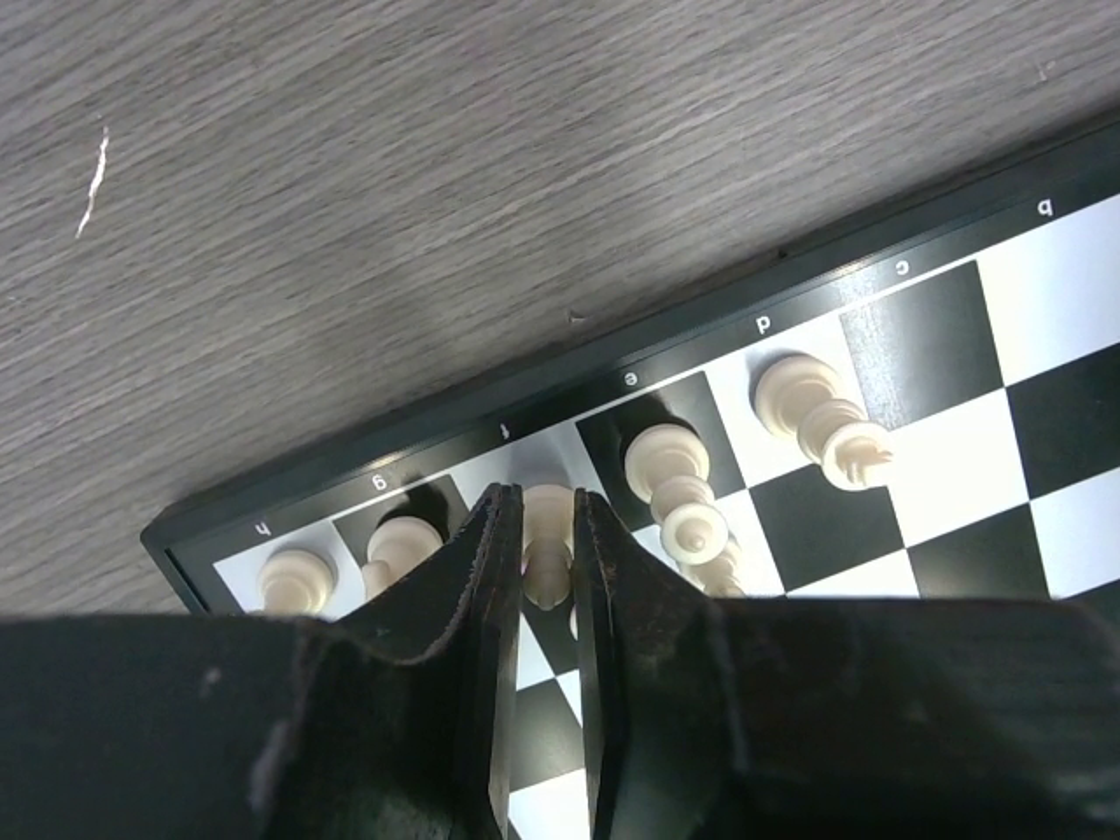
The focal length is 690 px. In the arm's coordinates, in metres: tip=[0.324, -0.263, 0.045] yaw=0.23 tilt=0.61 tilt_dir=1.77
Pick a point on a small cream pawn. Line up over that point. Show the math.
Small cream pawn: at (406, 541)
Where the gripper would land: (546, 503)
Offset right in the picture ≈ -0.031 m
Offset up in the picture ≈ -0.010 m
Picture right, in the arm's axes = (cos(yaw), sin(yaw)) = (cos(0.23), sin(0.23)) = (0.974, 0.228)
Picture up, in the arm's axes = (-sin(yaw), cos(yaw)) = (-0.228, 0.974)
Move = offset right · picture right + offset up · picture up = -0.031 · (0.974, 0.228) + (-0.010) · (-0.228, 0.974) = (-0.028, -0.017) m
New position = tip + move = (0.324, -0.263) + (-0.028, -0.017) = (0.296, -0.280) m
Length of the move = √((-0.028)² + (-0.017)²) = 0.033 m
Lined up before moving (within 0.02 m)? 0.033 ≥ 0.02, so no
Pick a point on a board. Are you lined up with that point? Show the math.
Board: at (970, 328)
Where the gripper would land: (546, 503)
Offset right in the picture ≈ 0.095 m
Offset up in the picture ≈ 0.037 m
Picture right, in the arm's axes = (cos(yaw), sin(yaw)) = (cos(0.23), sin(0.23)) = (0.974, 0.228)
Picture up, in the arm's axes = (-sin(yaw), cos(yaw)) = (-0.228, 0.974)
Move = offset right · picture right + offset up · picture up = 0.095 · (0.974, 0.228) + 0.037 · (-0.228, 0.974) = (0.084, 0.058) m
New position = tip + move = (0.324, -0.263) + (0.084, 0.058) = (0.408, -0.205) m
Length of the move = √(0.084² + 0.058²) = 0.102 m
Lined up (within 0.02 m)? 0.102 ≥ 0.02, so no
